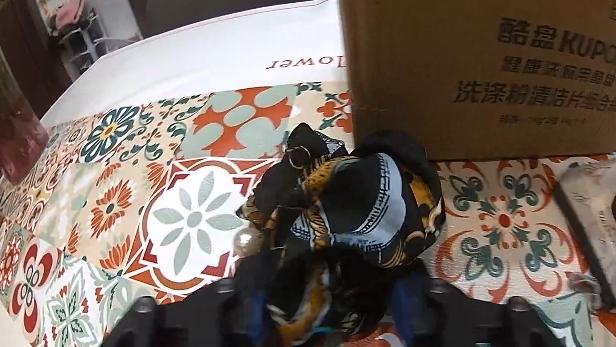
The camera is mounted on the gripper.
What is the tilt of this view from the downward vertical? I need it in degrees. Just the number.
41
